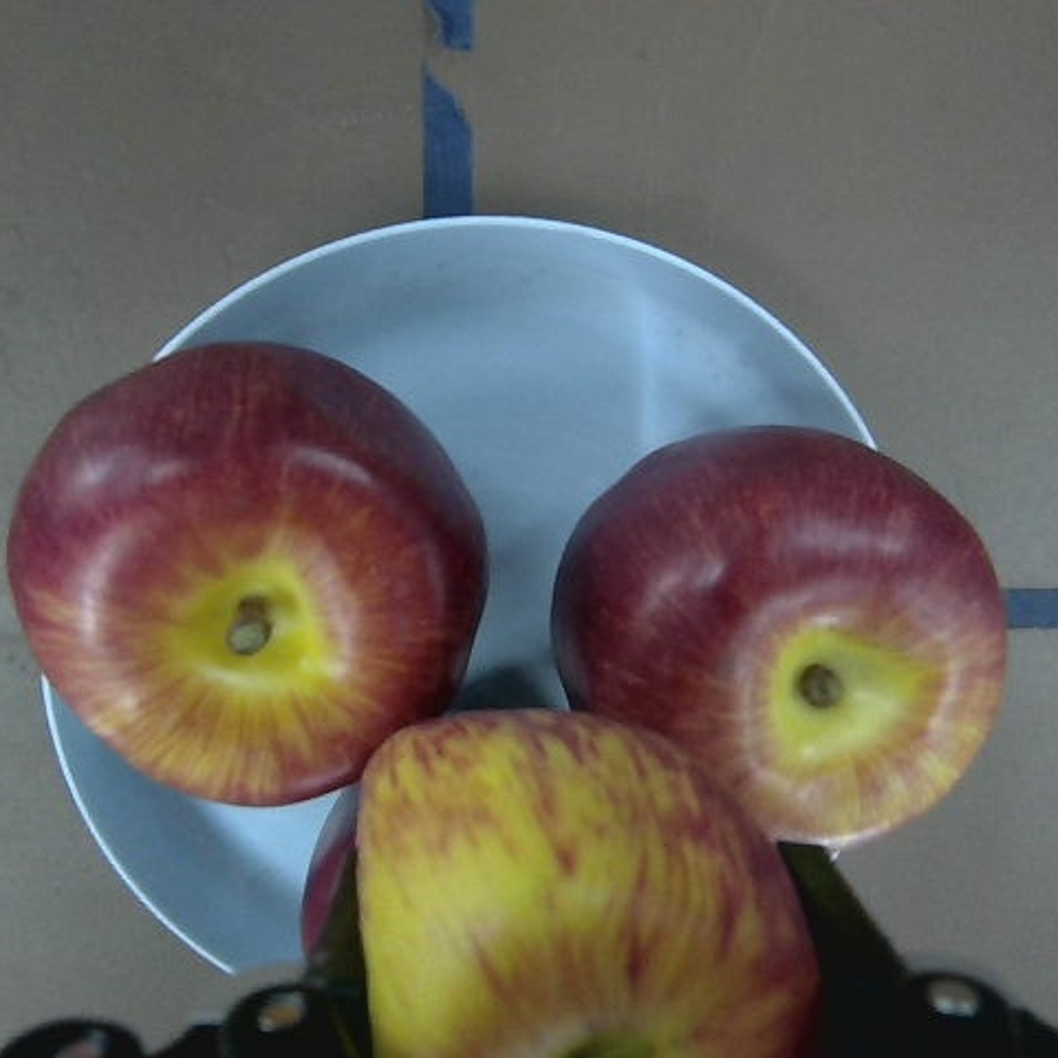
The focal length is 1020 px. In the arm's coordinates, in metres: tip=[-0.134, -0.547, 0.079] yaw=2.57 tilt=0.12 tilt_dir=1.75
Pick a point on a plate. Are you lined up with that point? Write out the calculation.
Plate: pixel (556, 347)
Where the gripper would land: (534, 715)
Offset right in the image ≈ 0.005 m
Offset up in the image ≈ 0.085 m
Image right, in the arm's axes = (cos(yaw), sin(yaw)) = (cos(2.57), sin(2.57)) = (-0.841, 0.541)
Image up, in the arm's axes = (-sin(yaw), cos(yaw)) = (-0.541, -0.841)
Move = offset right * image right + offset up * image up = 0.005 * (-0.841, 0.541) + 0.085 * (-0.541, -0.841) = (-0.050, -0.069) m
Target = tip + move = (-0.134, -0.547) + (-0.050, -0.069) = (-0.184, -0.616) m
Distance to move = sqrt((-0.050)^2 + (-0.069)^2) = 0.085 m
Lined up (within 0.02 m)? 0.085 >= 0.02, so no
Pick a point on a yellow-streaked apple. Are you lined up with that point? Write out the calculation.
Yellow-streaked apple: pixel (247, 541)
Where the gripper would land: (534, 715)
Offset right in the image ≈ -0.050 m
Offset up in the image ≈ 0.059 m
Image right, in the arm's axes = (cos(yaw), sin(yaw)) = (cos(2.57), sin(2.57)) = (-0.841, 0.541)
Image up, in the arm's axes = (-sin(yaw), cos(yaw)) = (-0.541, -0.841)
Move = offset right * image right + offset up * image up = -0.050 * (-0.841, 0.541) + 0.059 * (-0.541, -0.841) = (0.010, -0.077) m
Target = tip + move = (-0.134, -0.547) + (0.010, -0.077) = (-0.124, -0.624) m
Distance to move = sqrt(0.010^2 + (-0.077)^2) = 0.078 m
Lined up (within 0.02 m)? 0.078 >= 0.02, so no
